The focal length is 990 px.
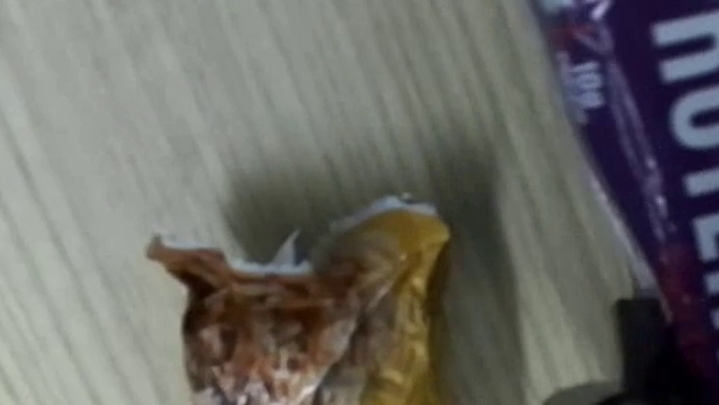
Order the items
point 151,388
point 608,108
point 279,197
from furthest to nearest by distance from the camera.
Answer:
point 151,388 > point 279,197 > point 608,108

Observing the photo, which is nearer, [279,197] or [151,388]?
[279,197]

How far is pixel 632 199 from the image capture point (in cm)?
12.9

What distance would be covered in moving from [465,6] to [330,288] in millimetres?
49

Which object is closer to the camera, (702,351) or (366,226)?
(702,351)

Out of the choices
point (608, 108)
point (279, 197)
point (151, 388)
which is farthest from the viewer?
point (151, 388)

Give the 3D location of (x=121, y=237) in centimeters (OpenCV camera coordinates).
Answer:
(-4.1, 0.6, 18.8)

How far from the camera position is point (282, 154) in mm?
175

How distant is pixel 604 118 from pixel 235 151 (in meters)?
0.072

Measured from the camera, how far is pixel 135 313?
19.4 cm

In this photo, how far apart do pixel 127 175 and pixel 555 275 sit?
7.6 centimetres

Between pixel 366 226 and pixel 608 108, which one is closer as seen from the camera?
pixel 608 108

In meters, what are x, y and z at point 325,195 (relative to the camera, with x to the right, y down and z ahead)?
(-0.005, -0.001, 0.175)

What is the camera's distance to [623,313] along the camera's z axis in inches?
5.97

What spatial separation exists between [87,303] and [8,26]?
0.166ft

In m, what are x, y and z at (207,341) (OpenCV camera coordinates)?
(-0.024, 0.022, 0.165)

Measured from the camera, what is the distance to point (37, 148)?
0.612 feet

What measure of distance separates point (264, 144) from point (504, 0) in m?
0.048

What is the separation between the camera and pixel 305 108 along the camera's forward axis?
17.0 centimetres

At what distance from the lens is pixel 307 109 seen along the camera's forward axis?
0.559ft

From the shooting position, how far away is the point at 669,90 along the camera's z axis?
120 millimetres

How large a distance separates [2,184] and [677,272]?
4.78 inches

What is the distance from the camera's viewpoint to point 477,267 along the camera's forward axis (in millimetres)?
172
